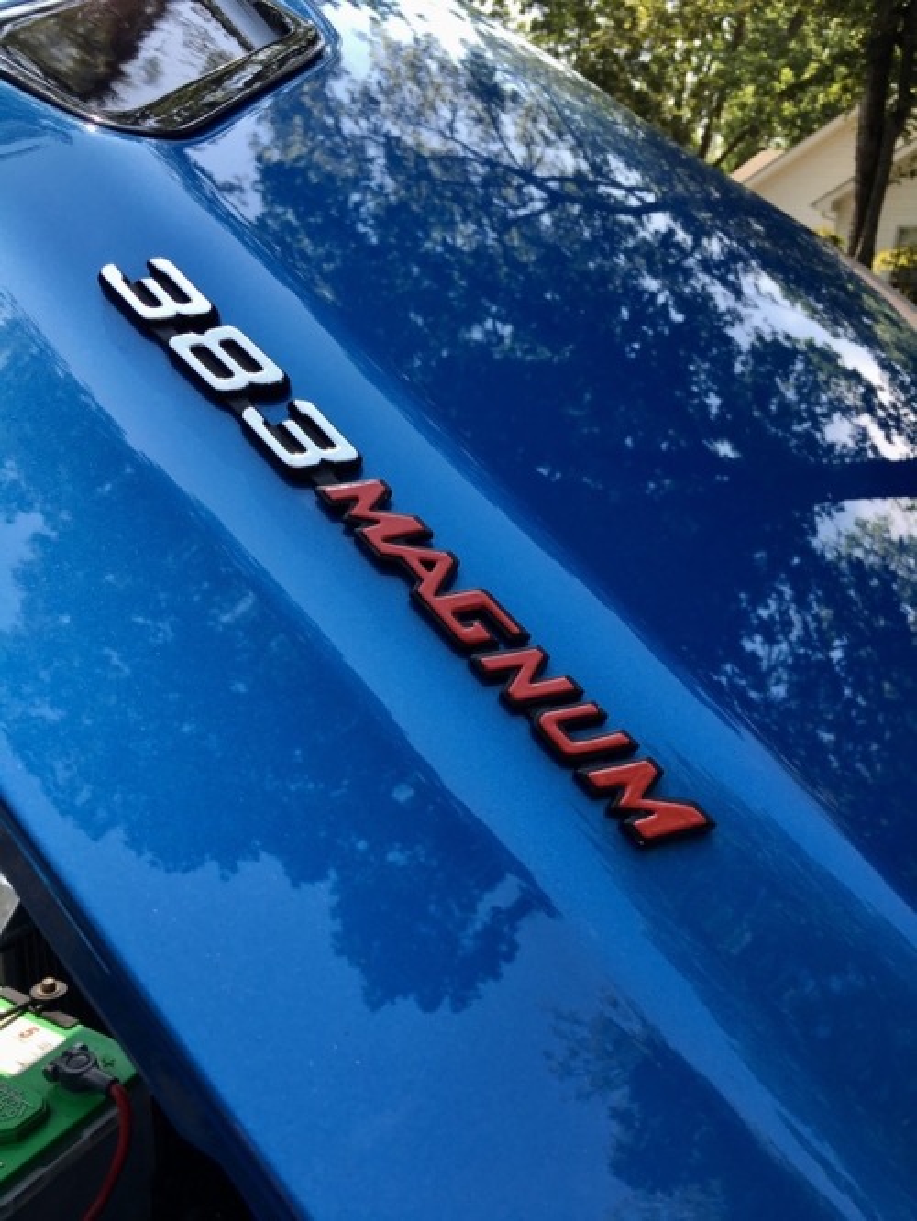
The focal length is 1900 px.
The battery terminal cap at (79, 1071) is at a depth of 108.1 cm.
